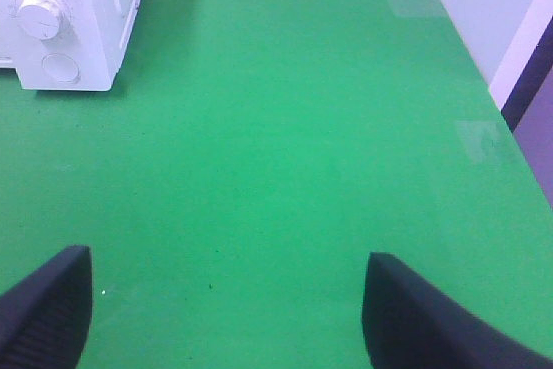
The gap from the gripper tips to the microwave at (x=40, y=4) is around 390 millimetres.
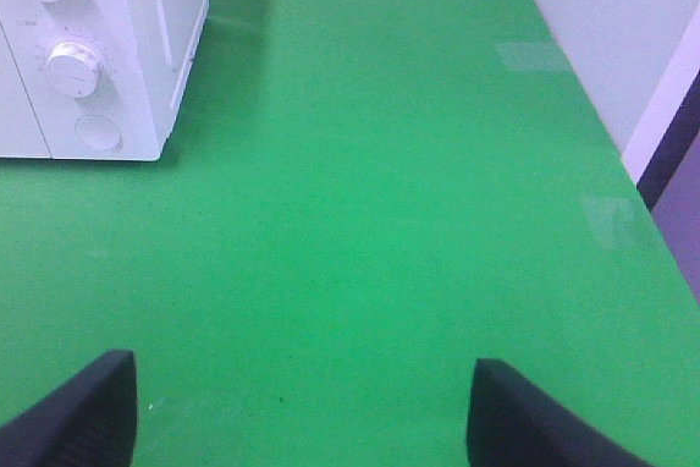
The gap from the gripper tips to the microwave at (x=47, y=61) is around 417 millimetres.
